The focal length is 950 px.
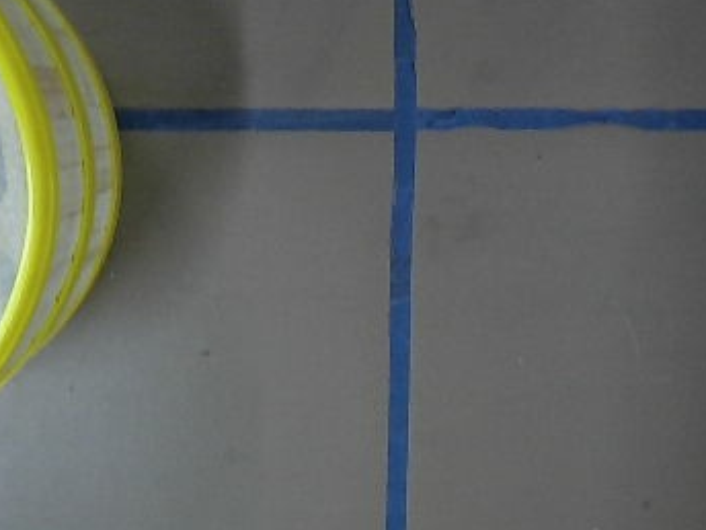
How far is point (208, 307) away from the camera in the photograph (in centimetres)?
44.7

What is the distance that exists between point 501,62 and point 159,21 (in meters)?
0.154

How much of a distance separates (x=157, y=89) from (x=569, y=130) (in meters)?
0.188

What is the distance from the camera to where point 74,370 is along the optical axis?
1.468ft

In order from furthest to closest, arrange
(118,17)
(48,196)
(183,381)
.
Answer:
(183,381) > (118,17) > (48,196)

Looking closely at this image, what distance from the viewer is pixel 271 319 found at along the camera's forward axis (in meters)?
0.449

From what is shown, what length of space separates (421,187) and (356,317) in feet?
0.223

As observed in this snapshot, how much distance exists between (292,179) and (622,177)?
0.153 meters

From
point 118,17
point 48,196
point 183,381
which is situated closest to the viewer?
point 48,196

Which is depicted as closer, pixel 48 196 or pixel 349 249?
pixel 48 196

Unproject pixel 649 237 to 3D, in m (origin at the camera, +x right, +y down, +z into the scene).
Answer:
(0.139, -0.013, 0.452)

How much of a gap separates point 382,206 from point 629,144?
0.382 ft

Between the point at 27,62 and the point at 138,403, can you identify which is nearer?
the point at 27,62

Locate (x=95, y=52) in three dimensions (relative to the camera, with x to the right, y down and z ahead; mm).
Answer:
(-115, -94, 426)

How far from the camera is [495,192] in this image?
1.460 feet

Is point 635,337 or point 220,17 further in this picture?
point 635,337

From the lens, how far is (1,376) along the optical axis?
343mm

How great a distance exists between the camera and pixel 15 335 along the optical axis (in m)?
0.320

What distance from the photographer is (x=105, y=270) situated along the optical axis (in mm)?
442

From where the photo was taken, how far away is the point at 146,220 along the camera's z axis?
0.439 m

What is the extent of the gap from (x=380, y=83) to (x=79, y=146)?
14.6 cm

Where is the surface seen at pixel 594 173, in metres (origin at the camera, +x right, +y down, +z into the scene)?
(0.111, -0.042, 0.446)

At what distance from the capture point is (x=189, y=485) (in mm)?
460
